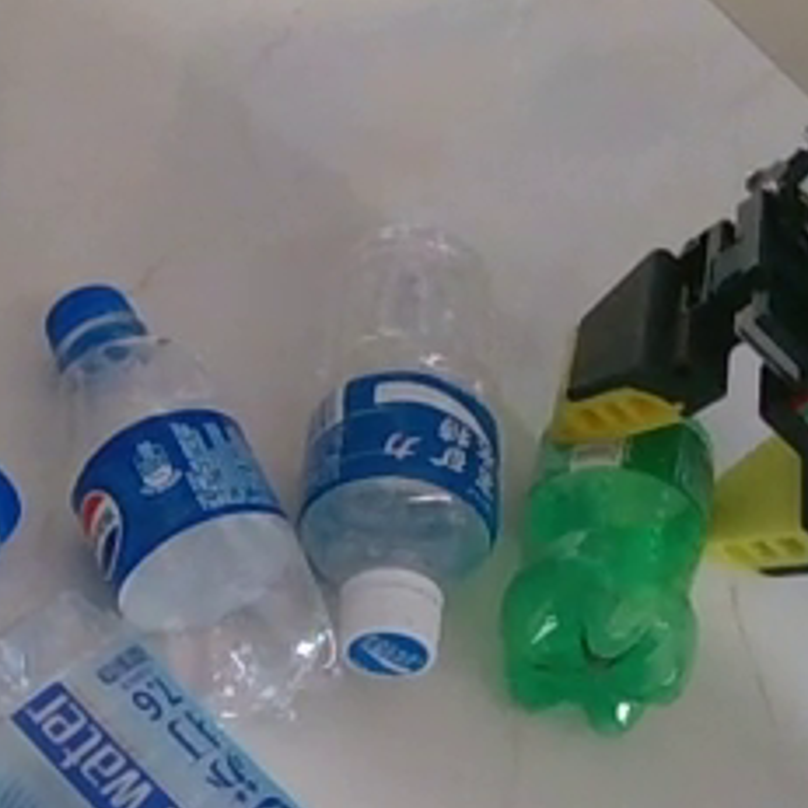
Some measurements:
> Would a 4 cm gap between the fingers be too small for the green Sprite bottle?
yes
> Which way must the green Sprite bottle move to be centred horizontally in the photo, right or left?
left
